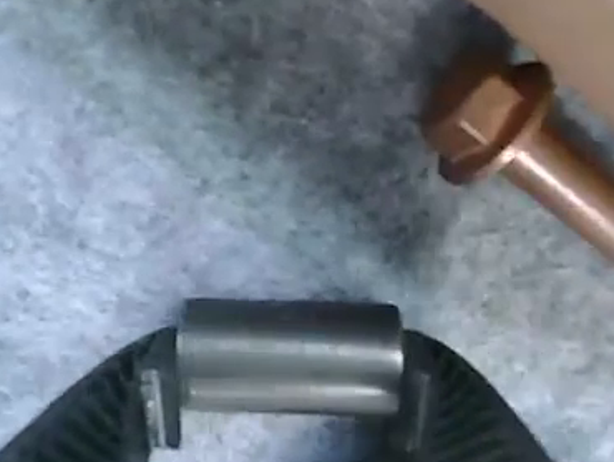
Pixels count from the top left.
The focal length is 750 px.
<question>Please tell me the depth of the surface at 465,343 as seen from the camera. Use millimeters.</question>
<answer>129</answer>
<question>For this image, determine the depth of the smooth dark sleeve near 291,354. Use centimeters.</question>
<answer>11.3</answer>
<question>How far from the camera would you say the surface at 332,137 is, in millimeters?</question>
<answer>120</answer>
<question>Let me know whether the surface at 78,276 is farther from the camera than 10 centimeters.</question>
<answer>yep</answer>
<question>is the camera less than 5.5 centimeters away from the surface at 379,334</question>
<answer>nope</answer>
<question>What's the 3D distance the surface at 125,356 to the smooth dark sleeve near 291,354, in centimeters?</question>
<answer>2.5</answer>
